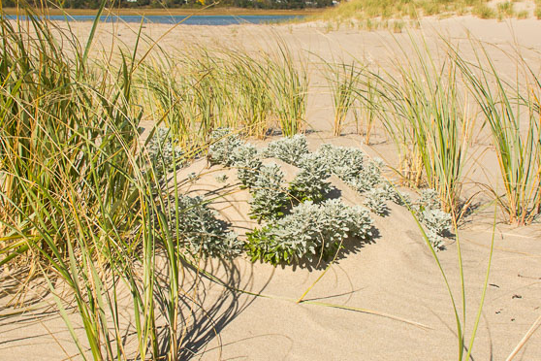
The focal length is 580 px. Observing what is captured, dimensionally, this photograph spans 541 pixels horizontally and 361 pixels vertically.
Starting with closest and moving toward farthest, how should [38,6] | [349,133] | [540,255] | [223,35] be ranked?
[38,6] < [540,255] < [349,133] < [223,35]

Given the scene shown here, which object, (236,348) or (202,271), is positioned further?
(202,271)

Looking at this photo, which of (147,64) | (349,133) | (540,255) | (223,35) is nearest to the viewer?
(540,255)

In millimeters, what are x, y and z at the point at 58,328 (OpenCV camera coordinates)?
(-748, 523, 2093)

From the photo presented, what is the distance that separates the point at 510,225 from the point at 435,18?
15.3 metres

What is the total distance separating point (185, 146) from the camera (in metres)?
3.68

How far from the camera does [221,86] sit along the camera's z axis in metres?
4.96

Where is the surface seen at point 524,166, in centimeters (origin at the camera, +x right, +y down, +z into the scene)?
(147, -8, 333)

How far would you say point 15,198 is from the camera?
234 cm

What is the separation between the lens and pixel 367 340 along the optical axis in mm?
2130

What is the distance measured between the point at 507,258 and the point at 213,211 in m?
1.43

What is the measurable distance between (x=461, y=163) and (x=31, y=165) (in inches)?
98.8

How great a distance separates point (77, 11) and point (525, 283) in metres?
2.39

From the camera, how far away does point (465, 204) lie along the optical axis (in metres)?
3.42

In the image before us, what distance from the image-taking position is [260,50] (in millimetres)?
5222

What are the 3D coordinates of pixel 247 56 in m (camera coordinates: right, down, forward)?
(-0.19, -1.05, 4.98)

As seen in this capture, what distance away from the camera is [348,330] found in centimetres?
219

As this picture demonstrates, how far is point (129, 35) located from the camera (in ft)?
38.6

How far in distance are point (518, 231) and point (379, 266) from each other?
0.96 metres

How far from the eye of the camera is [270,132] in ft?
17.6

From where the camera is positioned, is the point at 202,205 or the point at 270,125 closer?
the point at 202,205

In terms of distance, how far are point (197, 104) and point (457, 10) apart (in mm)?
15123

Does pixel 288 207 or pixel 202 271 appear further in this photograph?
pixel 288 207
